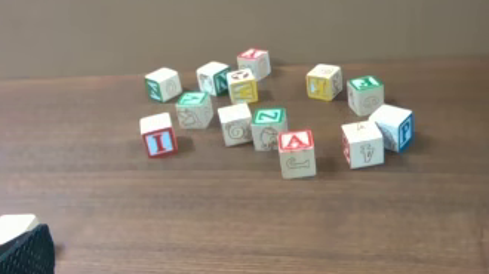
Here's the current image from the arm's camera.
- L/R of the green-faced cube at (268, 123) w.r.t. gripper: left
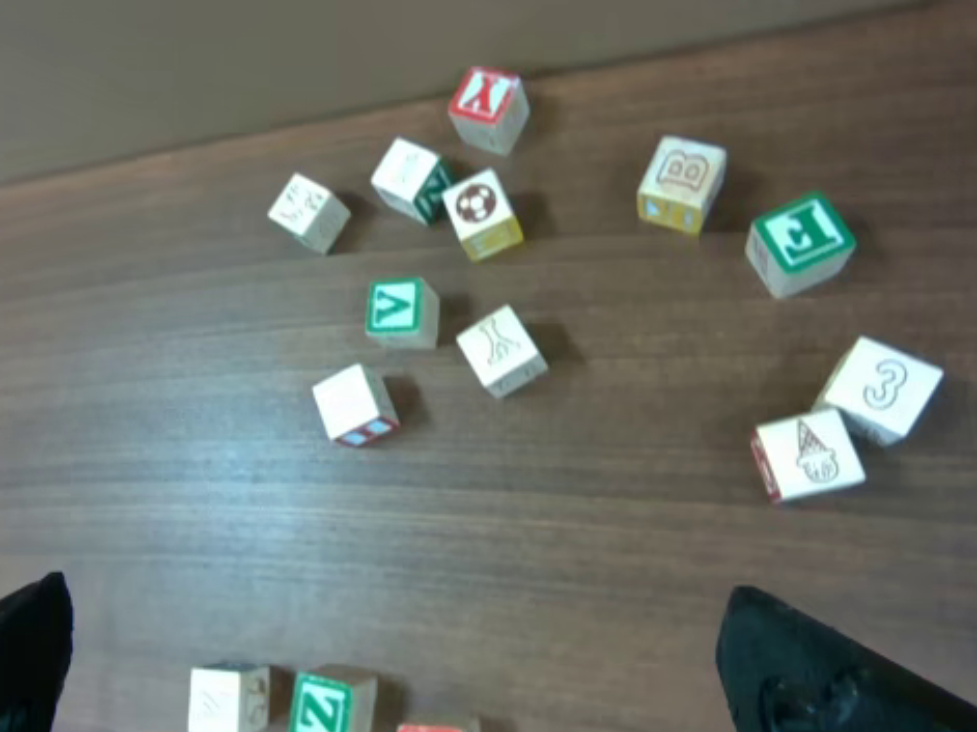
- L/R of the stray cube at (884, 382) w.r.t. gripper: right
